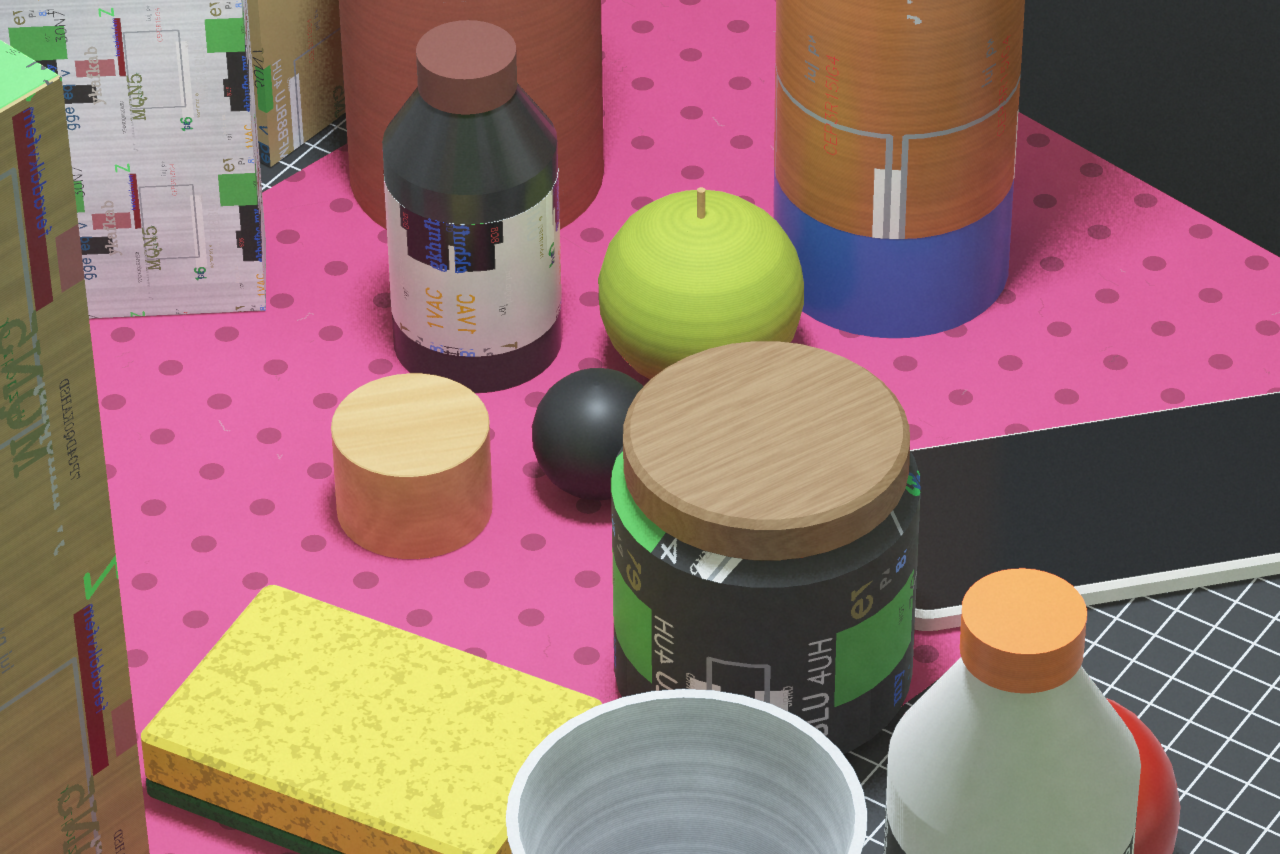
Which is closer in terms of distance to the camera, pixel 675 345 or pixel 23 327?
pixel 23 327

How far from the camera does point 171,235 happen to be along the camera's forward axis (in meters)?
1.40

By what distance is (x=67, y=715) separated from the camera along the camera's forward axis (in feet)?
3.82

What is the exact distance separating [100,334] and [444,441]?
0.15m

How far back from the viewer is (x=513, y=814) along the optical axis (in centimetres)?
113.7

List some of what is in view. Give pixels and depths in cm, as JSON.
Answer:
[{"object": "bottle", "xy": [1014, 737], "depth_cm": 108.0}]

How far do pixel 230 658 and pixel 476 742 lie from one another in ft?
0.26

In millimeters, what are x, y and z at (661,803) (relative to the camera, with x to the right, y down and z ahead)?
(6, 99, 1186)

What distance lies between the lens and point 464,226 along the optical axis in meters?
1.35

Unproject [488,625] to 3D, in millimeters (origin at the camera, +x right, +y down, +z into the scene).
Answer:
(-44, 58, 1316)

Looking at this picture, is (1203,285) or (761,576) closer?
(761,576)

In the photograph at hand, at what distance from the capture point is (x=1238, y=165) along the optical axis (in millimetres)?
1724

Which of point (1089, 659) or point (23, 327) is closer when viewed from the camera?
point (23, 327)

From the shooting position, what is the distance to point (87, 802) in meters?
1.19

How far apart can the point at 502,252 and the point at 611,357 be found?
6.5 cm

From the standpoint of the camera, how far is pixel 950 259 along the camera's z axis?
1.40 meters

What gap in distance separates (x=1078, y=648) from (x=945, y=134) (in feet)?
1.06

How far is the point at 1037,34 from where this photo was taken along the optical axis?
174.7 centimetres
